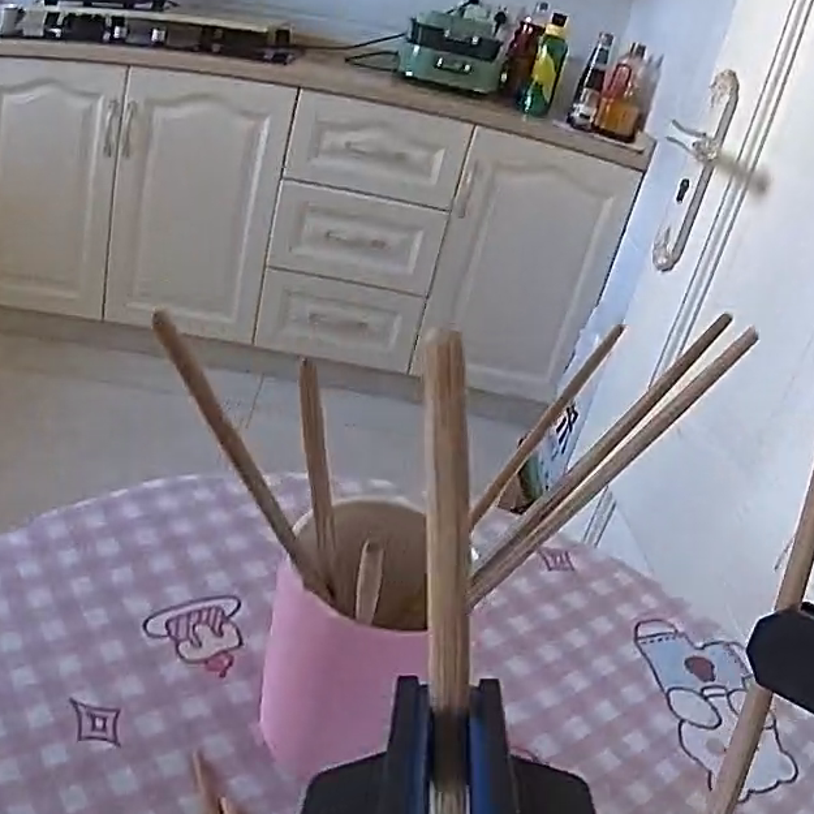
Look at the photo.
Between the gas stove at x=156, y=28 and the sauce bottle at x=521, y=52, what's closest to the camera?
the gas stove
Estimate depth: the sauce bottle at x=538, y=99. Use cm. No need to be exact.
roughly 176 cm
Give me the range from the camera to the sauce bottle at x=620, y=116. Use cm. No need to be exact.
roughly 175 cm
